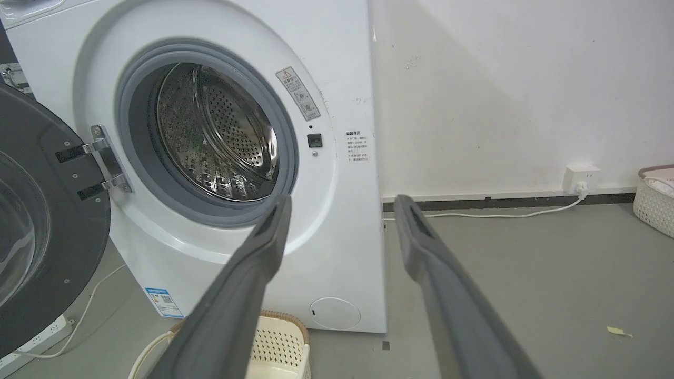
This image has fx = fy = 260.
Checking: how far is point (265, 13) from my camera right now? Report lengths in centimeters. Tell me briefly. The estimated depth of point (265, 13) from the camera is 32.3cm.
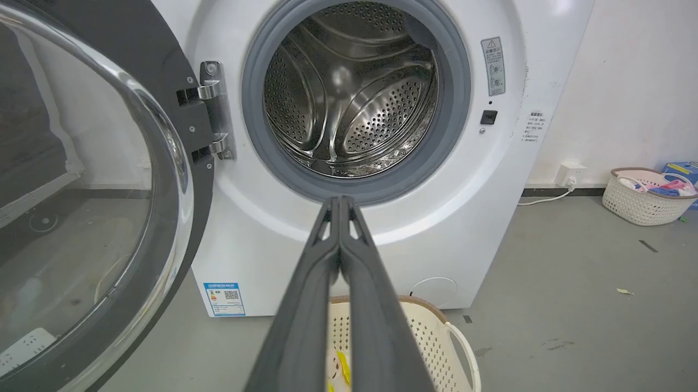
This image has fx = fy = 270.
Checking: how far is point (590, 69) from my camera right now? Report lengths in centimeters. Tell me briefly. The estimated depth of point (590, 69) from the camera is 87.9cm.
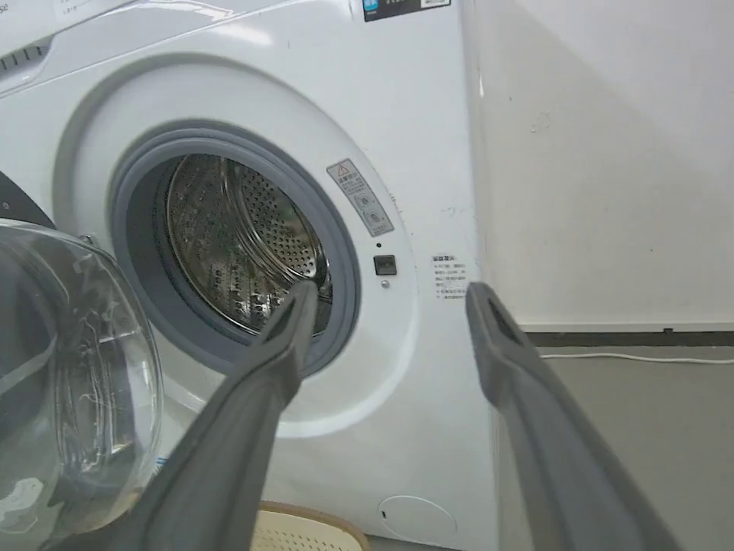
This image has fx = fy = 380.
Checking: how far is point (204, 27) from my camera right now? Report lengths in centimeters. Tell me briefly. The estimated depth of point (204, 27) from the camera is 32.5cm.
